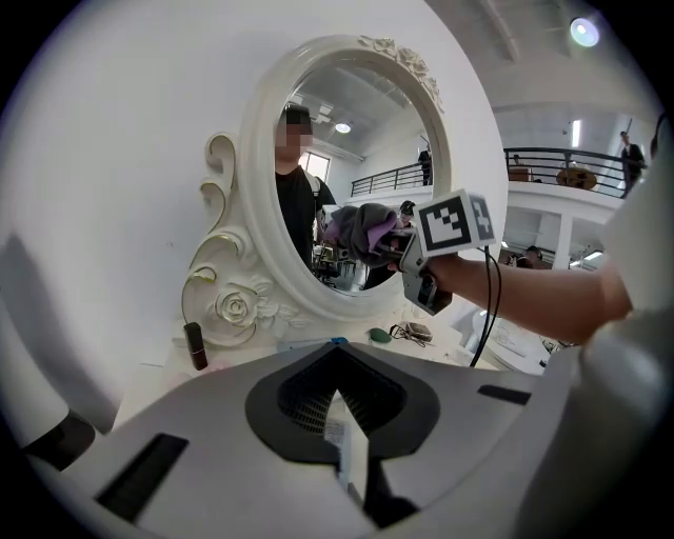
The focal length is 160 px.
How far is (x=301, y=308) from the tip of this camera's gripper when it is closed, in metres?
0.173

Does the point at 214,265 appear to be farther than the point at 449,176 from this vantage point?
No

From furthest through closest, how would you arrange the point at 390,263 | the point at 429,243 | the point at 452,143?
the point at 452,143, the point at 390,263, the point at 429,243

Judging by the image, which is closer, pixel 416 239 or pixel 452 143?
pixel 416 239

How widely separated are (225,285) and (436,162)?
600mm

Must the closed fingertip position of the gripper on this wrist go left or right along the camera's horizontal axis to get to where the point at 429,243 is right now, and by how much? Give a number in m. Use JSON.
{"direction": "right", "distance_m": 0.100}

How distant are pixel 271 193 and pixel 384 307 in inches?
12.56

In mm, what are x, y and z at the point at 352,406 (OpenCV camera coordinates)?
(11, 92, 84)

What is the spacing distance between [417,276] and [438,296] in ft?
0.178

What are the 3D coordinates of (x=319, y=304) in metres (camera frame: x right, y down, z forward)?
(-0.027, 0.065, 0.266)

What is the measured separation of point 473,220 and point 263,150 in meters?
0.255

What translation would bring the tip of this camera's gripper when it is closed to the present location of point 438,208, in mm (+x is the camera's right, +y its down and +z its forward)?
(105, -117, 41)

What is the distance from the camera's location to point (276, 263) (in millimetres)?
215

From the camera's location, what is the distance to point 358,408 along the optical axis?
0.078 m

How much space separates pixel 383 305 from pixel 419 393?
0.313 m

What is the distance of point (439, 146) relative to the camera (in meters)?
0.350

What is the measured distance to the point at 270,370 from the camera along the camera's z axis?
0.224 feet

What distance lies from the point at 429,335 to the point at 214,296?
478 mm

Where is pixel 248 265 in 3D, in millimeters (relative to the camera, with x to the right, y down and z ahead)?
(-123, -2, 207)

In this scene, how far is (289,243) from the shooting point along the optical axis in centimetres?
21.7

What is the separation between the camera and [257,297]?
22.5cm

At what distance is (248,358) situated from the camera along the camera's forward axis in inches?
8.74

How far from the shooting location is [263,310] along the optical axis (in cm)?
23.6

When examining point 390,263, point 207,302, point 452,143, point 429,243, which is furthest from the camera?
point 452,143

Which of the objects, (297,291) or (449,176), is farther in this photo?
(449,176)

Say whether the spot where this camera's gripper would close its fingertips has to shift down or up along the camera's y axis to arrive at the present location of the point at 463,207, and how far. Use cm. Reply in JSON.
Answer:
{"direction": "up", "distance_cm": 11.4}

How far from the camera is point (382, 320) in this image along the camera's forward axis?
38.9 cm
